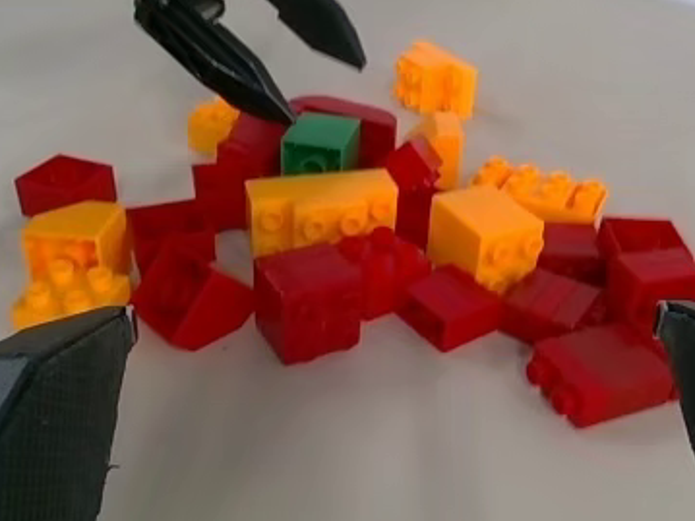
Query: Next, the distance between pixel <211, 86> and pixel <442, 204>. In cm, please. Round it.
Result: 11 centimeters
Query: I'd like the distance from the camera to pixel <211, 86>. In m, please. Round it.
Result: 0.33 meters
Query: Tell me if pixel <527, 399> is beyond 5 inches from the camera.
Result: yep
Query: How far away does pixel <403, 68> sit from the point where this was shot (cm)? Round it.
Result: 48 centimeters
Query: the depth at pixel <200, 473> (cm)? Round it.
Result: 23 centimeters
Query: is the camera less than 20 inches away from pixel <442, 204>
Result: yep
